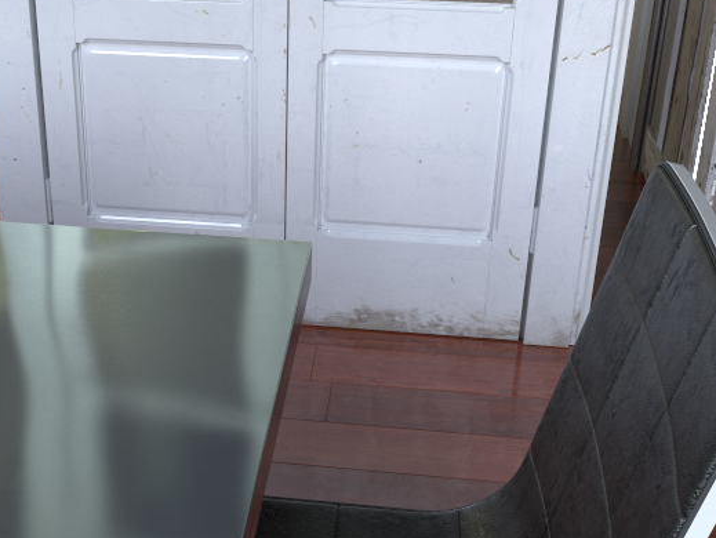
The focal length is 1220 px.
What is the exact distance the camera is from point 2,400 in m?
1.24

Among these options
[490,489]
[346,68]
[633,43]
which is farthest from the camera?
[633,43]

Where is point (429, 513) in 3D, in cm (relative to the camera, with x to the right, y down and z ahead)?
(8, 28, 141)

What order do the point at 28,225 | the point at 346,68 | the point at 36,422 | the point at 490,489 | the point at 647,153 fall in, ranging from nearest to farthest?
1. the point at 36,422
2. the point at 28,225
3. the point at 490,489
4. the point at 346,68
5. the point at 647,153

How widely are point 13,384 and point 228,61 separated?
4.28 feet

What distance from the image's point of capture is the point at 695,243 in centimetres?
106

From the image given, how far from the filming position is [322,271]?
2.64 metres

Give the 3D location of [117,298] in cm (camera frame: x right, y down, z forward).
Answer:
(-29, 4, 144)

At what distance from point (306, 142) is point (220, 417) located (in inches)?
52.7

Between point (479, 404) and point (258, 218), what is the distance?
0.60 m

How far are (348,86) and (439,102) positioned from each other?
0.18 meters

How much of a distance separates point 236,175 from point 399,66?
415 mm

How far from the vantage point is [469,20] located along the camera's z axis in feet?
7.76

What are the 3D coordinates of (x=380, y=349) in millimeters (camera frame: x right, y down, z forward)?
(46, 173, 2631)

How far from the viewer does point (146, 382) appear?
1.28 m

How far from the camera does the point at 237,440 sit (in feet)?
3.93

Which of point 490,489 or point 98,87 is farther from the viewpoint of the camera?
point 98,87

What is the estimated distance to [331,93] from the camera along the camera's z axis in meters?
2.46

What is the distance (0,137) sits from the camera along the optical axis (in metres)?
2.53

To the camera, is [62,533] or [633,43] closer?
[62,533]

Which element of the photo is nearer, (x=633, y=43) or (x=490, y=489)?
(x=490, y=489)

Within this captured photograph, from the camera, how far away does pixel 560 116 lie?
2.43 m

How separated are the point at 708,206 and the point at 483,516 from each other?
0.46 metres
